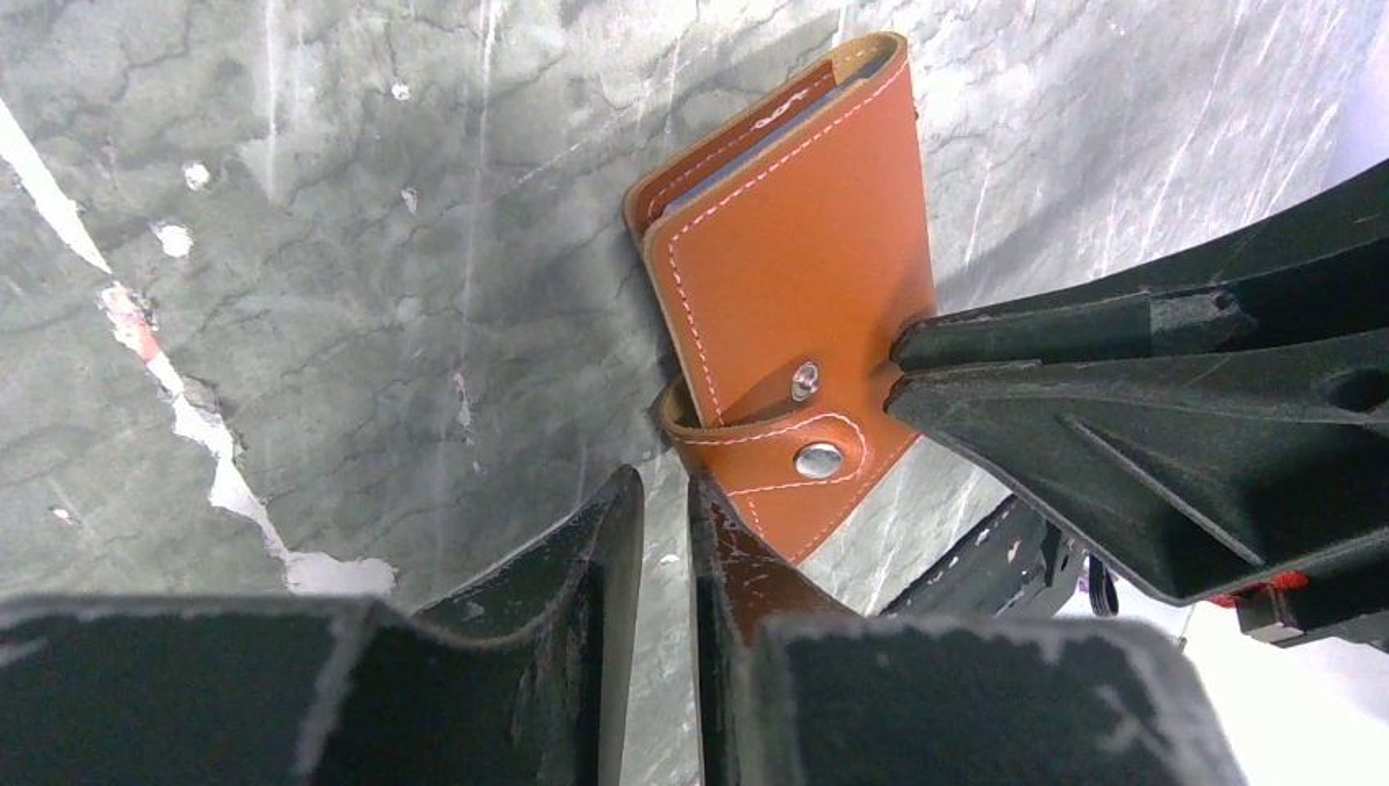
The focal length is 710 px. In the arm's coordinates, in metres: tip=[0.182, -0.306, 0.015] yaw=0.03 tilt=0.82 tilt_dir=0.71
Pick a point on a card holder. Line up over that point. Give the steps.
Card holder: at (778, 216)
Going straight down, the gripper lands at: (636, 462)
Error right in the image ≈ 0.019 m
Error up in the image ≈ 0.054 m
Image right, in the arm's axes = (cos(yaw), sin(yaw)) = (cos(0.03), sin(0.03)) = (1.000, 0.030)
Image up, in the arm's axes = (-sin(yaw), cos(yaw)) = (-0.030, 1.000)
Move = error right × image right + error up × image up = 0.019 × (1.000, 0.030) + 0.054 × (-0.030, 1.000) = (0.017, 0.055) m
Target = tip + move = (0.182, -0.306) + (0.017, 0.055) = (0.199, -0.251) m
Distance to move = √(0.017² + 0.055²) = 0.058 m
Already lined up (within 0.02 m)? 0.058 ≥ 0.02, so no
